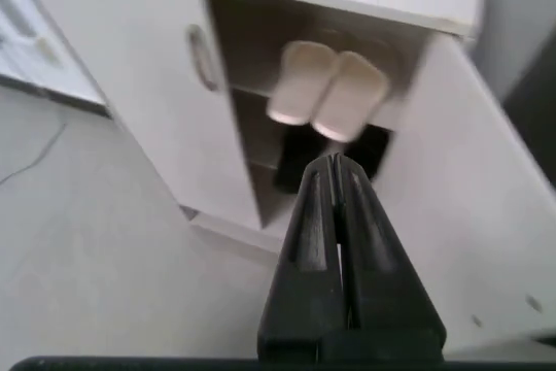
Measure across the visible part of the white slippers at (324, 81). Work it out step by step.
Actual size ≈ 17.7 cm
Edges: (282, 68), (383, 99)
Size in pixels = √((383 − 282)² + (99 − 68)²) = 106 px
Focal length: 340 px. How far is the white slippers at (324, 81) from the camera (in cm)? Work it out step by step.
Distance = focal length × actual size / size in pixels = 340 × 17.7 / 106 = 56.8 cm
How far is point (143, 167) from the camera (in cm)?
120.5
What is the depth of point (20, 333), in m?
0.99
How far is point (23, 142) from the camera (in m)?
1.28
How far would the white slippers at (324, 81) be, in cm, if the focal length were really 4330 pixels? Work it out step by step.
Distance = focal length × actual size / size in pixels = 4330 × 17.7 / 106 = 723.0 cm
